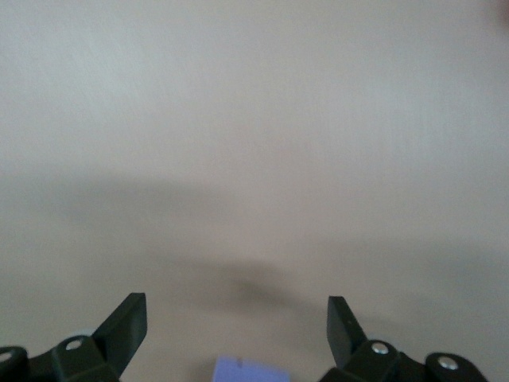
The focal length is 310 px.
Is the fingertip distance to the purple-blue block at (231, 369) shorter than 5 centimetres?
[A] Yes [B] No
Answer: B
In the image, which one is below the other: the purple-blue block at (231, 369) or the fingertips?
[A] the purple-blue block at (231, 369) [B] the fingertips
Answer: A
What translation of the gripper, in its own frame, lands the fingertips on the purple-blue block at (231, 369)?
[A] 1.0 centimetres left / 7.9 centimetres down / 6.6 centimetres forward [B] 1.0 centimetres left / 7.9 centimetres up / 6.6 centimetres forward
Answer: A
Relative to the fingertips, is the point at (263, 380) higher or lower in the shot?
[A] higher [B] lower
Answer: B
